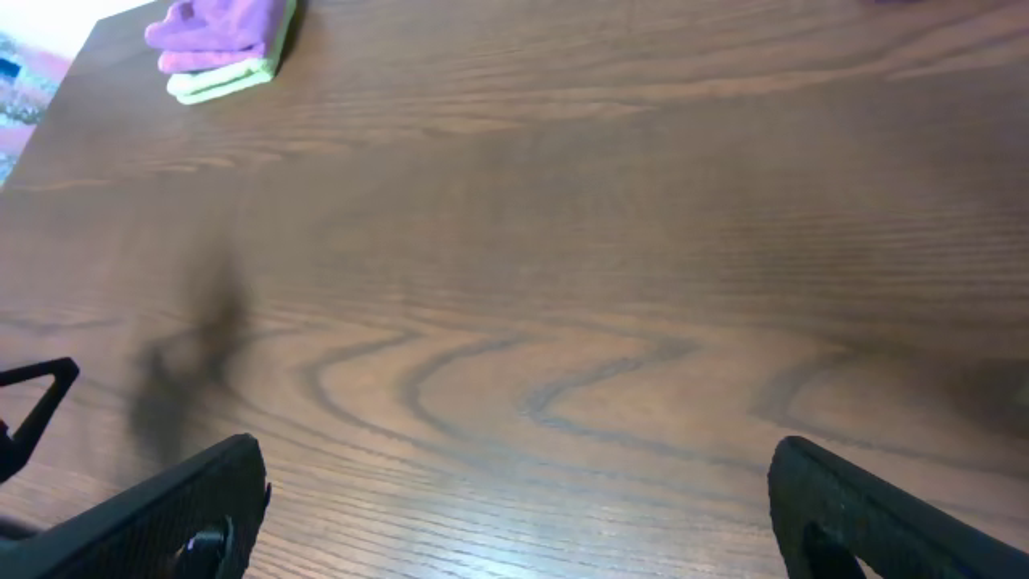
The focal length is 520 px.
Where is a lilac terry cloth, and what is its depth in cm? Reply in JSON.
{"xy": [204, 24], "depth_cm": 57.1}
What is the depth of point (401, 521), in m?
0.339
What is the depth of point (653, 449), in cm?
29.7
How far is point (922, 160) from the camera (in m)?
0.300
